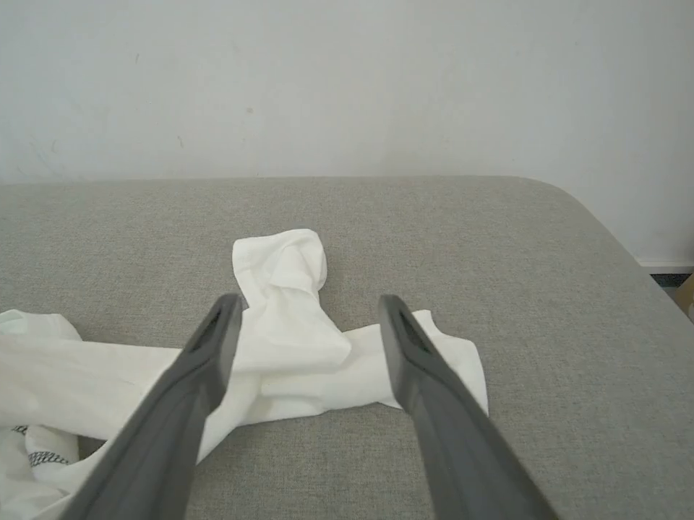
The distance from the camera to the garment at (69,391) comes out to 19.3 cm.
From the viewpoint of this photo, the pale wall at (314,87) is 52.1 cm away.
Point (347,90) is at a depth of 52.8 cm.
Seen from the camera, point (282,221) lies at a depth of 38.1 cm.
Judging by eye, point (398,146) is 59.7 cm from the camera.
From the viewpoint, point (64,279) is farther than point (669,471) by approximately 7.4 cm.
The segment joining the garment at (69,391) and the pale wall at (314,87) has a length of 48.2 cm.
